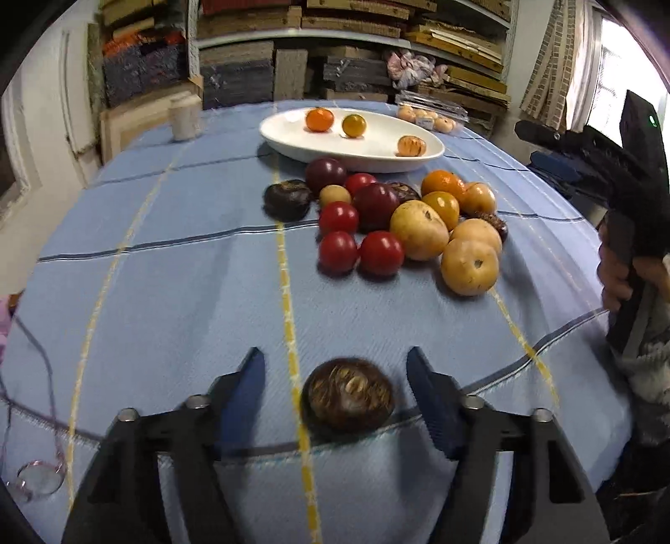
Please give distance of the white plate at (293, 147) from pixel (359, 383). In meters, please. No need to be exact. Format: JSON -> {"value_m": 0.23}
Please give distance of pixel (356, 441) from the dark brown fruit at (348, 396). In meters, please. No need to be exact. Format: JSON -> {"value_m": 0.03}
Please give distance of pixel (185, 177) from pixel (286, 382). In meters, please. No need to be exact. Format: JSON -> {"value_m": 0.28}
